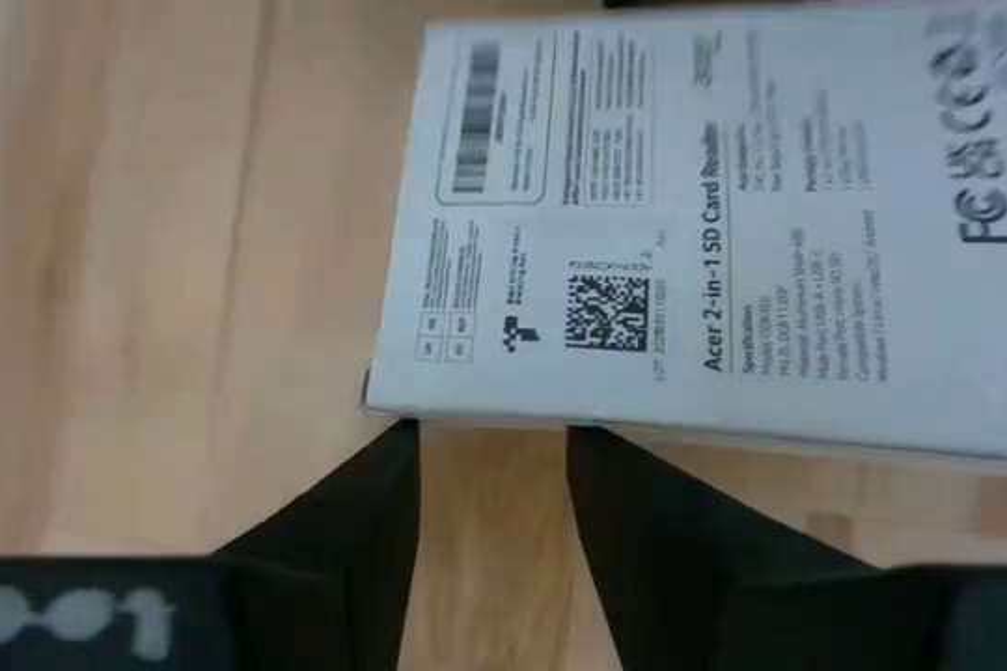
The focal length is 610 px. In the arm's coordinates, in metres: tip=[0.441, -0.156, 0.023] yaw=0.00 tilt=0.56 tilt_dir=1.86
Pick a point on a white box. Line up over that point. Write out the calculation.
White box: at (724, 222)
Going straight down, the gripper lands at: (513, 448)
Offset right in the image ≈ 0.039 m
Offset up in the image ≈ 0.036 m
Image right, in the arm's axes = (cos(yaw), sin(yaw)) = (cos(0.00), sin(0.00)) = (1.000, 0.000)
Image up, in the arm's axes = (-sin(yaw), cos(yaw)) = (0.000, 1.000)
Move = offset right × image right + offset up × image up = 0.039 × (1.000, 0.000) + 0.036 × (0.000, 1.000) = (0.039, 0.036) m
Target = tip + move = (0.441, -0.156) + (0.039, 0.036) = (0.480, -0.120) m
Length of the move = √(0.039² + 0.036²) = 0.053 m
Lined up to begin with (within 0.02 m)? 0.053 ≥ 0.02, so no
